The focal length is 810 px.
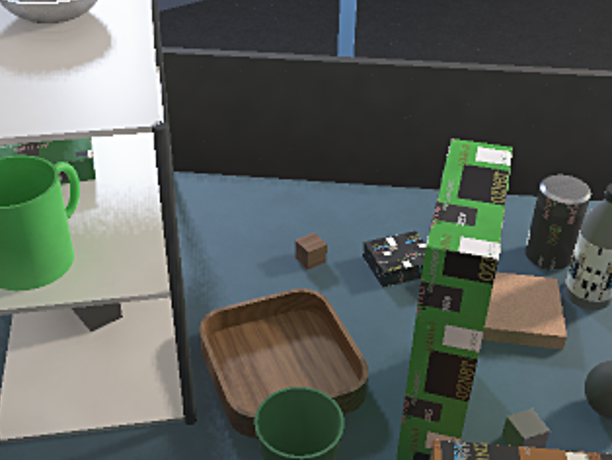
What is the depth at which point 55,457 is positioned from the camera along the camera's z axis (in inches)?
34.78

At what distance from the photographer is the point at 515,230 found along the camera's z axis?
48.02 inches

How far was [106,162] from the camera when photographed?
98.7 cm

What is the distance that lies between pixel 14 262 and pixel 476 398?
544mm

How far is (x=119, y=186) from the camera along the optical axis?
948mm

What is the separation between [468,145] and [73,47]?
40.9 cm

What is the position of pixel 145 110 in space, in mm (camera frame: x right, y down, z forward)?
(-142, -106, 708)

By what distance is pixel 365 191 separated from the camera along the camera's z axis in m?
1.29

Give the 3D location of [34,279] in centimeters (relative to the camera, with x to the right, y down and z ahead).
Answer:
(-27.1, 4.9, 79.7)

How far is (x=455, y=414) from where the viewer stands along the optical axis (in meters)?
0.80

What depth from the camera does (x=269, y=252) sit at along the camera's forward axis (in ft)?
3.83

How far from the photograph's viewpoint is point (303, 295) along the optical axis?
1.05 metres

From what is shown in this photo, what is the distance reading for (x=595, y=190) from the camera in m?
1.45

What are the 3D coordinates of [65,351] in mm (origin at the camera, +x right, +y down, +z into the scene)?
(-299, 151, 997)
